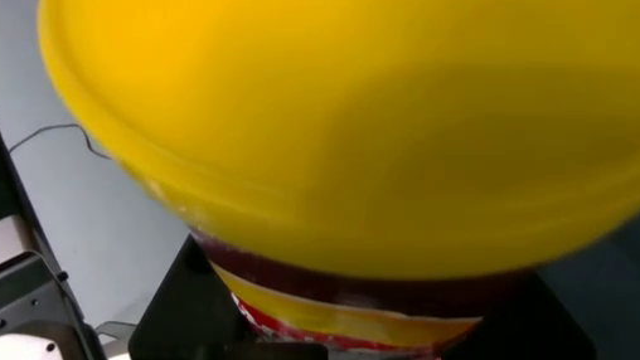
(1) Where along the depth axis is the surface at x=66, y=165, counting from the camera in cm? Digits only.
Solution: 137
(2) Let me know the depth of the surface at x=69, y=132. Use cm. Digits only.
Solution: 142
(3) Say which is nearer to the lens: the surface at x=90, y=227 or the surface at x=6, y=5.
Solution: surface at x=90, y=227
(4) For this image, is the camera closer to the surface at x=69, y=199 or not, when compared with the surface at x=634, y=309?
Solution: No.
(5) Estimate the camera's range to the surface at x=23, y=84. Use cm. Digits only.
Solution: 147
